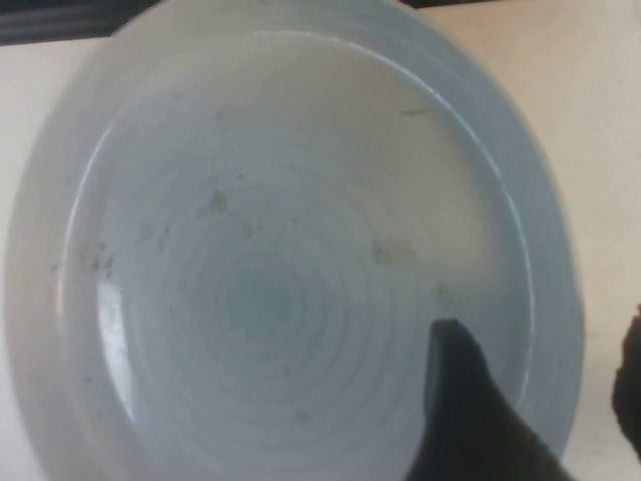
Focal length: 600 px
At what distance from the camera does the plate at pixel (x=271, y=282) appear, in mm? 199
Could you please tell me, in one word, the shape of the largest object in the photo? Round
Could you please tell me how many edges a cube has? Twelve edges
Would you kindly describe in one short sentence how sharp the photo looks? The photo looks somewhat soft and blurry, especially around the dark gripper fingers.
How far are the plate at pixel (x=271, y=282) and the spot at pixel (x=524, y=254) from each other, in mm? 79
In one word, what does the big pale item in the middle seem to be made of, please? Plastic
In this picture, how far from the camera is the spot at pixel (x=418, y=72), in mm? 176
